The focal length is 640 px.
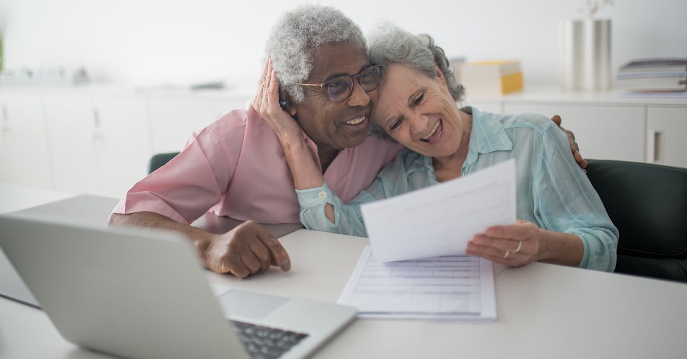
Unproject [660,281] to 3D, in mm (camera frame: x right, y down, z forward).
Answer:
(545, 176, 1095)

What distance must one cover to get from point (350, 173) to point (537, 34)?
5.50 ft

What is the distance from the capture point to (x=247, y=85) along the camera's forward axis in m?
3.95

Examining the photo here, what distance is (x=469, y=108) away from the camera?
1.83 meters

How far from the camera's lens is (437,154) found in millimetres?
1729

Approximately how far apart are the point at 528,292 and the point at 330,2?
110 inches

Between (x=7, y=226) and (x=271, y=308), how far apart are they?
42 centimetres

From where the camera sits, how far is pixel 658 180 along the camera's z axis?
4.87 ft

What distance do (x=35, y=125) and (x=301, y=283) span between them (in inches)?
152

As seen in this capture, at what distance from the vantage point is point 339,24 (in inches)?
63.3

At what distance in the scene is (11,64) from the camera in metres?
5.17

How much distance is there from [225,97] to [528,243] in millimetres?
2530

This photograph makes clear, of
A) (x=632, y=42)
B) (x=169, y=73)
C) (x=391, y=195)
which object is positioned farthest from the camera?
(x=169, y=73)

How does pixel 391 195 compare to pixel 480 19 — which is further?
pixel 480 19

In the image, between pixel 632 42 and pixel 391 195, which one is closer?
pixel 391 195

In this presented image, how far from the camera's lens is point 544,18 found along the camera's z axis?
9.84 ft

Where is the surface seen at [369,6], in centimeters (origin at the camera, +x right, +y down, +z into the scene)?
(14, -93, 344)

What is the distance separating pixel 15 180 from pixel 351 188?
379 centimetres

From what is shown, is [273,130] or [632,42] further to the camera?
[632,42]

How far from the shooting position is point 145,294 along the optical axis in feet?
2.79

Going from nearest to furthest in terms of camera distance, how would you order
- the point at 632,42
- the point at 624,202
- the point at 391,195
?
the point at 624,202, the point at 391,195, the point at 632,42

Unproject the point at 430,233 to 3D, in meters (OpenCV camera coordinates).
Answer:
(0.15, 0.09, 1.11)

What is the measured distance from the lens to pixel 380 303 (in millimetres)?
1075
